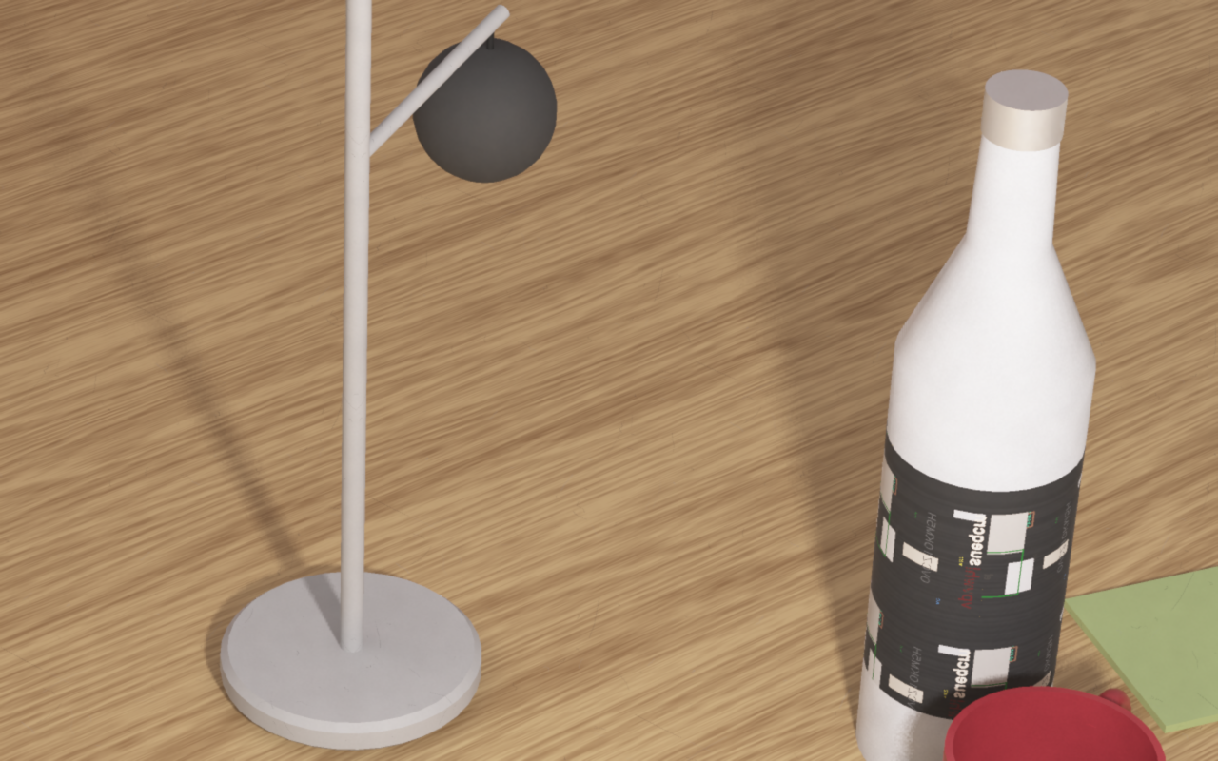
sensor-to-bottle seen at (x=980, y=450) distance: 1.50 metres
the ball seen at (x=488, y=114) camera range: 1.55 metres
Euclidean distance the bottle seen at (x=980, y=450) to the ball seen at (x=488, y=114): 0.23 metres
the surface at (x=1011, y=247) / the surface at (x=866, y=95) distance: 0.59 metres
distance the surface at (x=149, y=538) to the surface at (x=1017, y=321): 0.42 metres
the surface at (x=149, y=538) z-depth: 1.71 metres
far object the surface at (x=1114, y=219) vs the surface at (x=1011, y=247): the surface at (x=1114, y=219)
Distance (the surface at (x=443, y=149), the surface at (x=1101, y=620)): 0.35 metres
